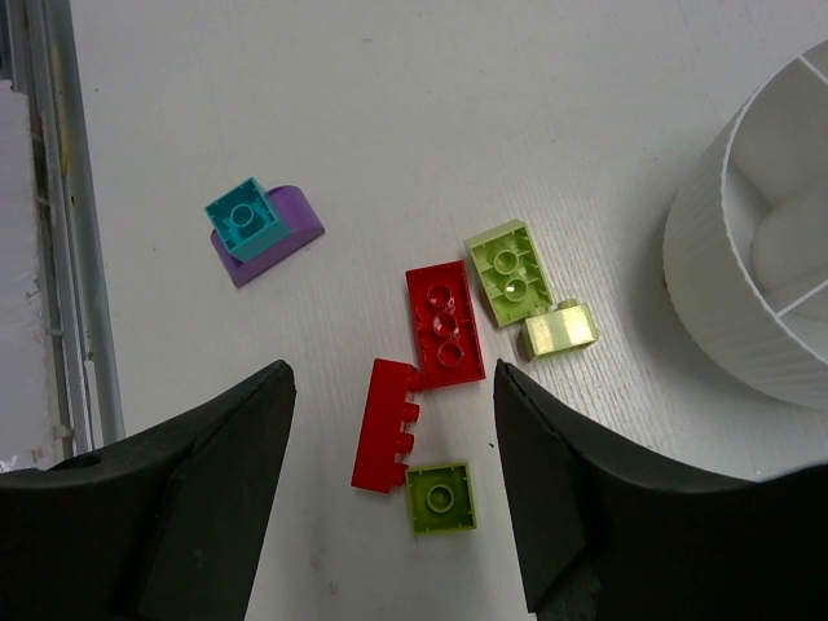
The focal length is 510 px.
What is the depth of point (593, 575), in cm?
7.1
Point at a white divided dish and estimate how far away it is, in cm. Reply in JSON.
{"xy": [745, 233], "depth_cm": 24.9}
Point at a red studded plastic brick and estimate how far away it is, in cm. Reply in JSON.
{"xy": [437, 287], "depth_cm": 26.9}
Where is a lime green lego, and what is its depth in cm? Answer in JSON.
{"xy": [441, 505], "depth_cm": 25.3}
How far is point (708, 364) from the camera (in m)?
0.263
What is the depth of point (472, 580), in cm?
25.9
